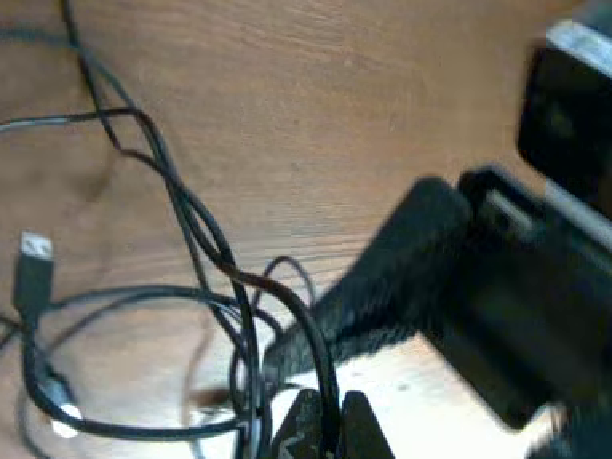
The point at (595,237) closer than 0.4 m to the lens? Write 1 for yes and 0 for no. 1
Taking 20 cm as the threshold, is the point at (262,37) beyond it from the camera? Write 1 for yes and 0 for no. 1
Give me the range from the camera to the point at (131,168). 0.303 m
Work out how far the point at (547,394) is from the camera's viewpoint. 0.167 m
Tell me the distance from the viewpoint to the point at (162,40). 0.313 m
